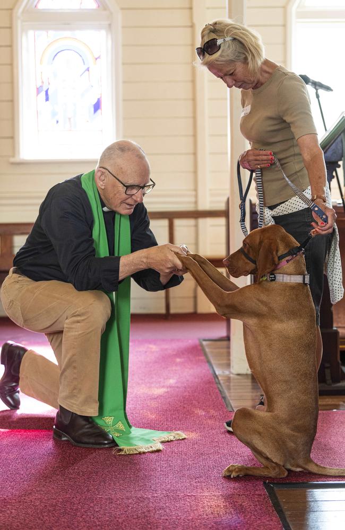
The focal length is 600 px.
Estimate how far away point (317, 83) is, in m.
3.436
